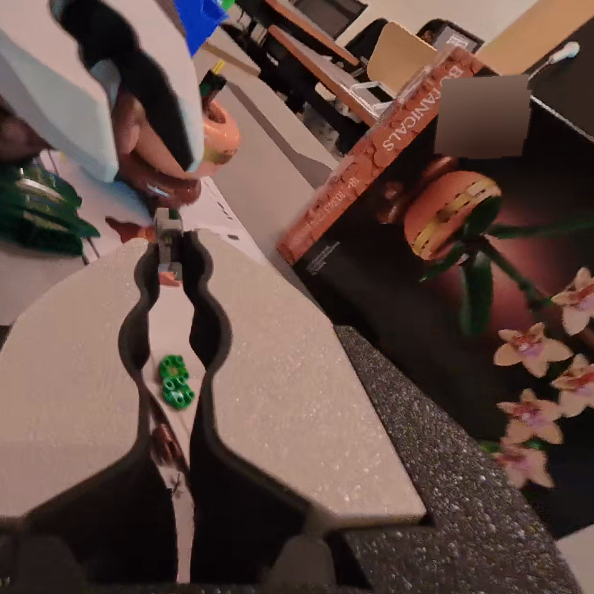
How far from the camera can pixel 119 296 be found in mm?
96

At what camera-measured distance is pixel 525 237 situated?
339 mm

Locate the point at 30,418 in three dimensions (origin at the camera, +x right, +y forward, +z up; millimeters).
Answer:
(-40, 69, -18)

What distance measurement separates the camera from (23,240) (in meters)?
0.221

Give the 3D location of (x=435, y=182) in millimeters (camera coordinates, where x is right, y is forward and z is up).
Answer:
(85, 367, 78)

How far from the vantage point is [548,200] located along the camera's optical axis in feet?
1.094

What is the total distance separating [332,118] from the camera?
2.195 metres

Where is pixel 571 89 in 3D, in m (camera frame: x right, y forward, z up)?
(0.203, 0.451, 0.164)

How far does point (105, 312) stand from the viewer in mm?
91

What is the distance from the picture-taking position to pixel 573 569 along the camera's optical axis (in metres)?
0.390

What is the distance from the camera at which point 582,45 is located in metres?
0.457

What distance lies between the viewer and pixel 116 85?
180 mm
